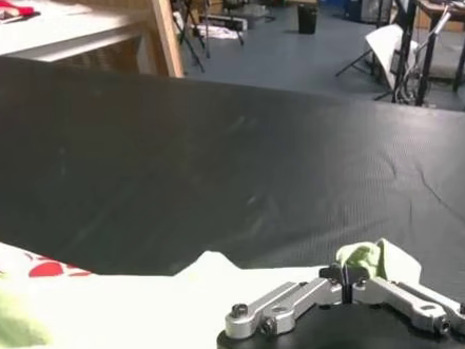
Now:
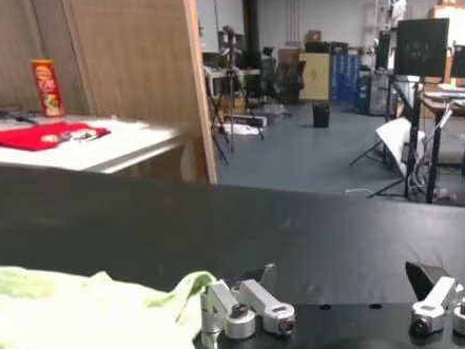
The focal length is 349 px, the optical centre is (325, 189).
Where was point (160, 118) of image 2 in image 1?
[110, 4]
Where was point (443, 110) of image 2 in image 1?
[440, 12]
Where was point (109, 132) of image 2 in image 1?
[37, 13]
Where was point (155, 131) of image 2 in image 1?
[98, 17]
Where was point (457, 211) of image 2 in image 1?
[445, 114]
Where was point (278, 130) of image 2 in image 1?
[260, 35]
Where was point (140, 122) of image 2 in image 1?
[80, 6]
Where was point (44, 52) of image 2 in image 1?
out of view
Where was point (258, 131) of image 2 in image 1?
[238, 35]
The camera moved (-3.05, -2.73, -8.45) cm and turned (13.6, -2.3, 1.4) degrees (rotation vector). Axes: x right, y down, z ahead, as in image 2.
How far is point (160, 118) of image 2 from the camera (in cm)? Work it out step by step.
In image 1: (110, 4)
Lens distortion: small
Corrected for the turn = (110, 4) rotated by (-13.6, 2.3, -1.4) degrees = (143, 107)
Parallax in x = 143 − 160 = -17 px
Pixels from centre = 143 − 325 = -182 px
Depth = (focal length × move right − pixels from centre × move ahead) ÷ parallax = (349 × (-3.05) − (-182) × (-8.45)) ÷ (-17) = (-1064.45 − 1537.9) ÷ (-17) = -2602.35 ÷ (-17) = 153.1 cm
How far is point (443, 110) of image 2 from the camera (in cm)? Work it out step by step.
In image 1: (440, 12)
Lens distortion: small
Corrected for the turn = (440, 12) rotated by (-13.6, 2.3, -1.4) degrees = (442, 102)
Parallax in y = 102 − 110 = -8 px, too small to triangulate
Depth by eye ≈ 206.1 cm
